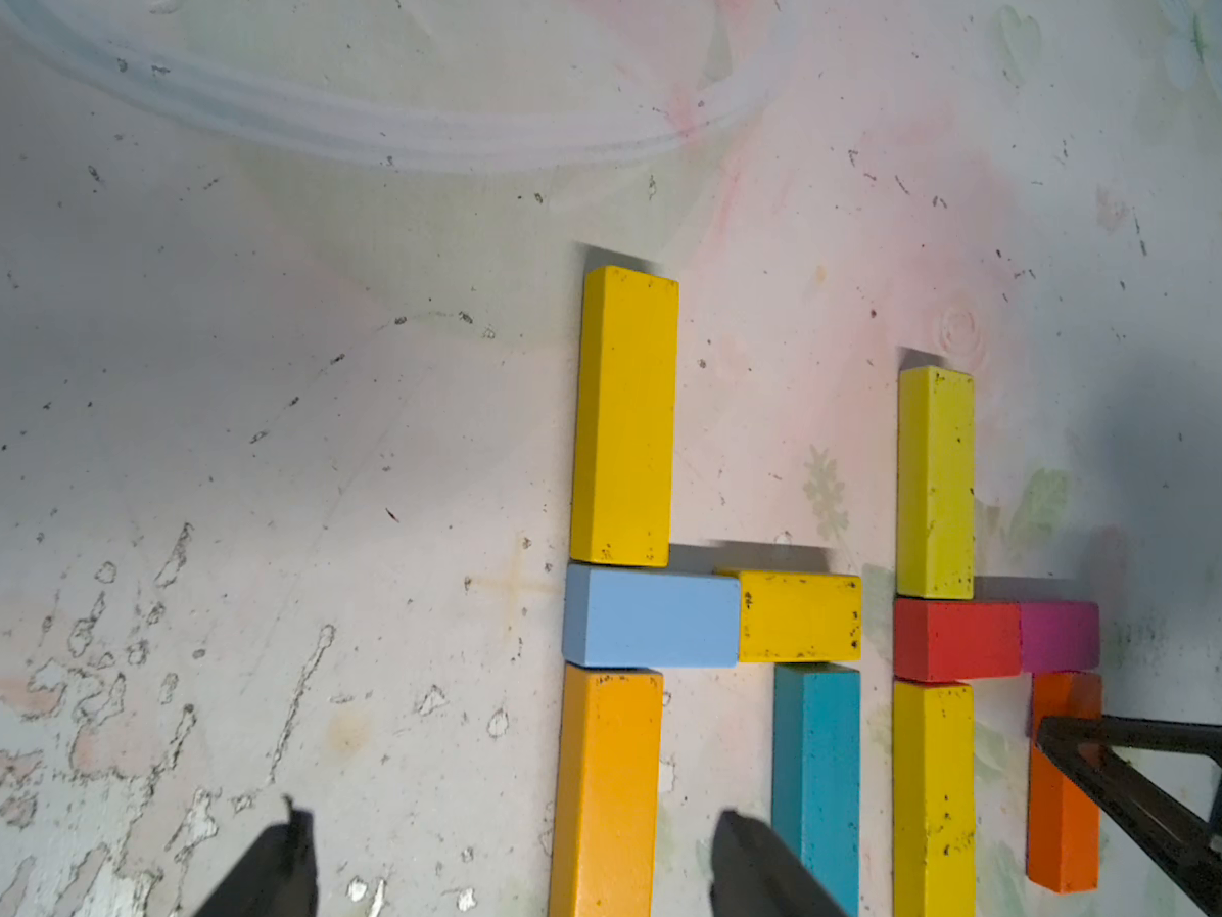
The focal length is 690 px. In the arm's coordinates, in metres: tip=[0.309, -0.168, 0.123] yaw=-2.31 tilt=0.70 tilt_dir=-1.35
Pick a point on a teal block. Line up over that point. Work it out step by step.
Teal block: pixel (817, 783)
Spot straight below the gripper: (347, 658)
Error right in the image ≈ 0.163 m
Error up in the image ≈ -0.053 m
Image right, in the arm's axes = (cos(yaw), sin(yaw)) = (cos(-2.31), sin(-2.31)) = (-0.674, -0.739)
Image up, in the arm's axes = (-sin(yaw), cos(yaw)) = (0.739, -0.674)
Move = error right × image right + error up × image up = 0.163 × (-0.674, -0.739) + (-0.053) × (0.739, -0.674) = (-0.149, -0.085) m
Target = tip + move = (0.309, -0.168) + (-0.149, -0.085) = (0.160, -0.253) m
Distance to move = √((-0.149)² + (-0.085)²) = 0.172 m
Lined up to begin with (within 0.02 m)? 0.172 ≥ 0.02, so no
